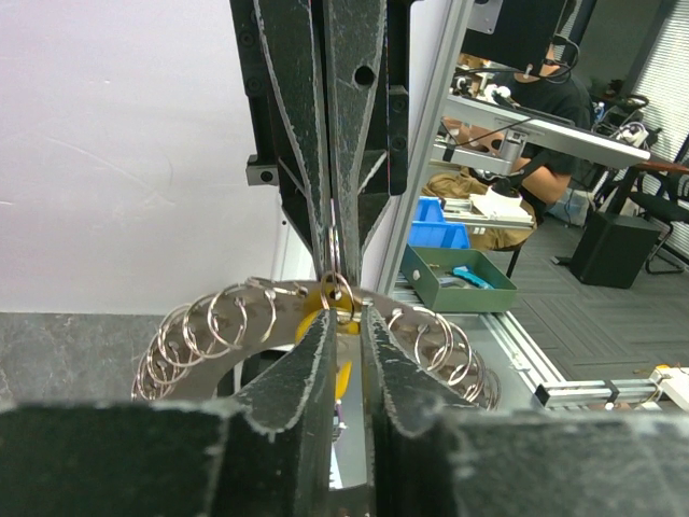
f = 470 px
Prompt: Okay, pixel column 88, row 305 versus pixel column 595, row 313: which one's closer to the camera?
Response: Should be pixel column 88, row 305.

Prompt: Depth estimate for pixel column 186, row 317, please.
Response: Its depth is about 18.5 centimetres.

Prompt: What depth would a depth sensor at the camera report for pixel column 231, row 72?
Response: Depth: 69.7 centimetres.

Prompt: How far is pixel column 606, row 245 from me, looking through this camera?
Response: Pixel column 606, row 245 sits about 291.4 centimetres away.

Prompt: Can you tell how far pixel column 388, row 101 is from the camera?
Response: 20.0 centimetres or so.

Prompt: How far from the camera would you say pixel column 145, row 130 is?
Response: Approximately 71.2 centimetres.

